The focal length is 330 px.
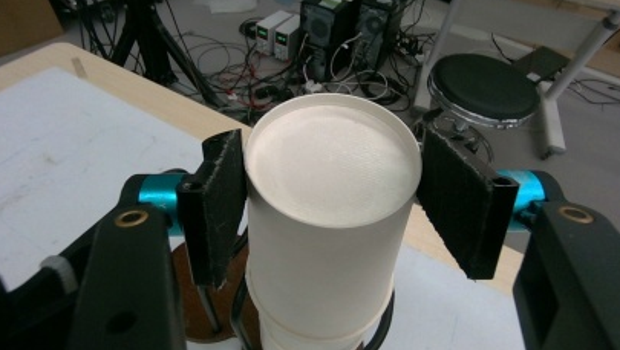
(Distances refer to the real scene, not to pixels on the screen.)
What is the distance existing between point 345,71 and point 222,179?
172.5 centimetres

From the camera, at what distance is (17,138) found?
42.0 cm

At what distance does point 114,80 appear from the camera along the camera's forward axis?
53.9 cm

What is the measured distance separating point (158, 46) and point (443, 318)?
1442 mm

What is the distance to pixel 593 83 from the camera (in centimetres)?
188.7

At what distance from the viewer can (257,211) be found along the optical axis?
101 mm

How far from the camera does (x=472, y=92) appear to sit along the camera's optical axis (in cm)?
95.1

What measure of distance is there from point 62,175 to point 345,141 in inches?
16.41

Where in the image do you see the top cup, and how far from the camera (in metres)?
(329, 196), 0.095 metres

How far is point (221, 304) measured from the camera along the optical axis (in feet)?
0.999

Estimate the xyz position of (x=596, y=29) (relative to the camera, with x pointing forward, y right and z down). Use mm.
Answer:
(1349, 1158, -589)

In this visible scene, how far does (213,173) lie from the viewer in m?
0.079

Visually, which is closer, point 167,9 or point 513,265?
point 513,265

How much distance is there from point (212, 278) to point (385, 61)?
1.947 metres

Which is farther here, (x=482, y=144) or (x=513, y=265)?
(x=482, y=144)

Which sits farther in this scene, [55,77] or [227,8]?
[227,8]

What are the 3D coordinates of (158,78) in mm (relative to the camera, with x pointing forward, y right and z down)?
(1448, -668, -425)

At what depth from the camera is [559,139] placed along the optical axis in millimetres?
1419
